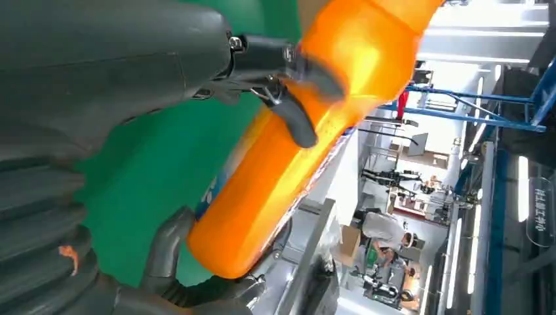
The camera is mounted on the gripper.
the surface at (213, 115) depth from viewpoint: 476 millimeters
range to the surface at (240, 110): 542 millimeters
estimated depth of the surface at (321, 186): 1287 millimeters
